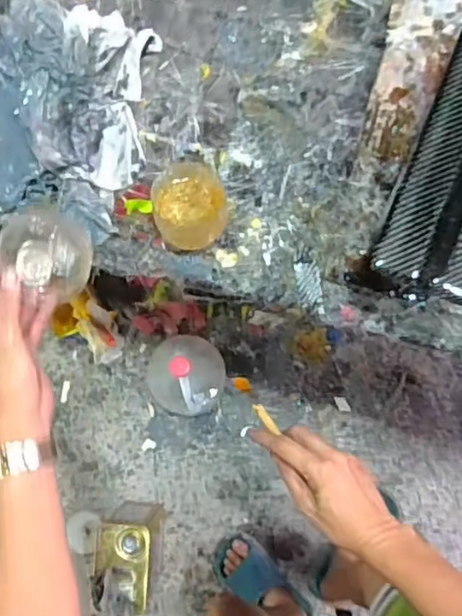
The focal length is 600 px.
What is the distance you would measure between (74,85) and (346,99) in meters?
0.308

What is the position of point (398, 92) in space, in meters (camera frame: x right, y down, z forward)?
(0.181, -0.233, 0.706)

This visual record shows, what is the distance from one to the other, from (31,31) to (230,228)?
32.8cm

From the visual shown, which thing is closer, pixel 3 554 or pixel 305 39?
pixel 3 554

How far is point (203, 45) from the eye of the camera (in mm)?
724

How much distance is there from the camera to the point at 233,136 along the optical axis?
708 millimetres

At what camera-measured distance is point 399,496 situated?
1.312 metres

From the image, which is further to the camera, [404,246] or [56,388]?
[56,388]

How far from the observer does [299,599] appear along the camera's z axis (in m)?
1.258

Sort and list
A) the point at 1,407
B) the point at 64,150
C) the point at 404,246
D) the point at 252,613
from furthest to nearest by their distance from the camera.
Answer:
the point at 252,613, the point at 64,150, the point at 404,246, the point at 1,407

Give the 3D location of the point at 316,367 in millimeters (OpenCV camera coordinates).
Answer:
(185, 138, 1349)

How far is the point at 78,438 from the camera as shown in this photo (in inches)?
52.74

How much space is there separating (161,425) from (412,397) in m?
0.555

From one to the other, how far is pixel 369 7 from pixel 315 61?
0.283 feet

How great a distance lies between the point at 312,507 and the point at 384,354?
2.767ft

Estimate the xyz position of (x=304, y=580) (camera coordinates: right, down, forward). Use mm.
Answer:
(156, 588, 1263)

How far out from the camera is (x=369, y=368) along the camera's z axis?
1.337 metres

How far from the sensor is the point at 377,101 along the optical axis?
707 millimetres

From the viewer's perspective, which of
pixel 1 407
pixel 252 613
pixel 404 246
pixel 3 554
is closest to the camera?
pixel 3 554

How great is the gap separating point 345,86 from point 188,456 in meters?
0.877

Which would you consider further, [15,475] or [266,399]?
[266,399]

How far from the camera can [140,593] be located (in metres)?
1.058

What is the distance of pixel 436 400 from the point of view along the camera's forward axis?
1344 mm
